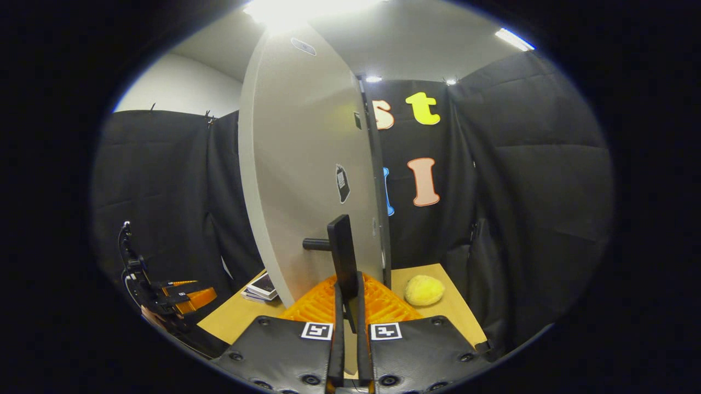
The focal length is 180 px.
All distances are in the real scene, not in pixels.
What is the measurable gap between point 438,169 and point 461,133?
12.25 inches

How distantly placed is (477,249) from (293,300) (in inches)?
42.38

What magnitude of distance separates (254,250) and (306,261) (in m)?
1.095

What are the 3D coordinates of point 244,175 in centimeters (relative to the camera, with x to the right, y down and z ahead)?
(-6.4, -1.7, 8.9)

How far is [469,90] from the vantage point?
63.0 cm

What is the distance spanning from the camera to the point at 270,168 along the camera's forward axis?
9.9 cm

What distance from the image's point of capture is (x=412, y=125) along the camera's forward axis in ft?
2.866

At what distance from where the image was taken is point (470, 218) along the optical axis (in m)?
0.862

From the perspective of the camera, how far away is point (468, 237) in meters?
0.873

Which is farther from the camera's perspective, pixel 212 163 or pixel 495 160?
pixel 212 163

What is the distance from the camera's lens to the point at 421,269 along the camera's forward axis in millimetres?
861

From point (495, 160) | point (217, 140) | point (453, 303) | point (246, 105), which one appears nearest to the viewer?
point (246, 105)

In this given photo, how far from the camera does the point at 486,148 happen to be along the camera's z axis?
0.661m

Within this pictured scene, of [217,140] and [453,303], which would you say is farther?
[217,140]

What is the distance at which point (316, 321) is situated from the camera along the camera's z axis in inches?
2.74

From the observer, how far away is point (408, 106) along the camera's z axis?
86.2 centimetres

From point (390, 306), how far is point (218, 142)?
50.84 inches

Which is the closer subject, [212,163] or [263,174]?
[263,174]

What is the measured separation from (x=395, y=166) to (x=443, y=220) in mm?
462

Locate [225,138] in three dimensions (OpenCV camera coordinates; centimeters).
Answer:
(-83.1, -47.5, 86.9)

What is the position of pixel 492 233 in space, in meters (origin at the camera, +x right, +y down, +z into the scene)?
(0.781, 0.206, 0.727)

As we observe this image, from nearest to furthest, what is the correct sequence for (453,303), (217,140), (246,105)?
(246,105)
(453,303)
(217,140)

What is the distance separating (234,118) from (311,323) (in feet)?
4.368
